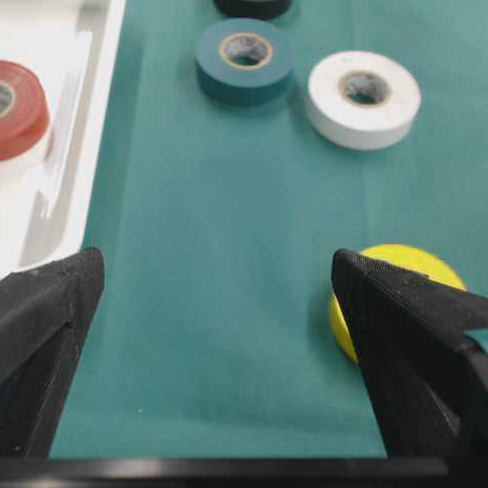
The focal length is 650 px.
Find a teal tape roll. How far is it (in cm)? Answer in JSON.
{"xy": [244, 56], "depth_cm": 47.7}
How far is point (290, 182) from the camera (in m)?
0.419
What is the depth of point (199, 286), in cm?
37.5
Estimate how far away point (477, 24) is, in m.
0.513
